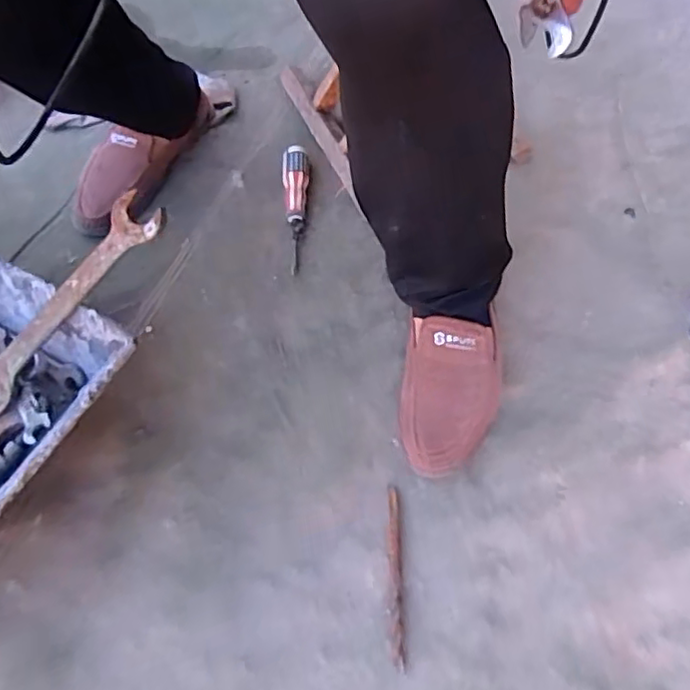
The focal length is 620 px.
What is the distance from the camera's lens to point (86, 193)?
31.45 inches

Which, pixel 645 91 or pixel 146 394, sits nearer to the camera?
pixel 146 394

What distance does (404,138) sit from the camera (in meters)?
0.411

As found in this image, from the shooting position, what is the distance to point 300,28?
101.5 cm

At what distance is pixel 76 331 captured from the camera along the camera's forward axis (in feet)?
2.195

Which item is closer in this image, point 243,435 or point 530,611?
point 530,611

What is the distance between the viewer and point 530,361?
68.2 centimetres

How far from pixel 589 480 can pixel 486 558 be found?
0.401 feet

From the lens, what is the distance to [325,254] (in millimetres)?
764

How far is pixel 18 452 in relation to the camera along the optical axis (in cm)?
66.0

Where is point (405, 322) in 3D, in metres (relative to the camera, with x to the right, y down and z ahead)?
(0.072, -0.032, 0.712)

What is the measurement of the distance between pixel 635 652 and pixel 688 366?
0.273 metres

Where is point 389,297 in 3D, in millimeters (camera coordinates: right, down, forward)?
(56, -62, 728)

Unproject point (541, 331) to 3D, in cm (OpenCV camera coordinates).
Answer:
(22.6, -2.1, 69.8)

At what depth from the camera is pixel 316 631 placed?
0.599 metres

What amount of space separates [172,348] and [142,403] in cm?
6.4

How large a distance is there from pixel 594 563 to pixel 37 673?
1.561 feet

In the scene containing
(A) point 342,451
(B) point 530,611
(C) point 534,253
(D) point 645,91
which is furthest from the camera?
(D) point 645,91

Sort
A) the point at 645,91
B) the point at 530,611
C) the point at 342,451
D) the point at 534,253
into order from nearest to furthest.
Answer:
the point at 530,611
the point at 342,451
the point at 534,253
the point at 645,91

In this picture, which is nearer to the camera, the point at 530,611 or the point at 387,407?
the point at 530,611

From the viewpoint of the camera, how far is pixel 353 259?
75.8 cm

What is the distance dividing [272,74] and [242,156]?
0.624ft

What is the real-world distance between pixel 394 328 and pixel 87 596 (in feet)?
1.215
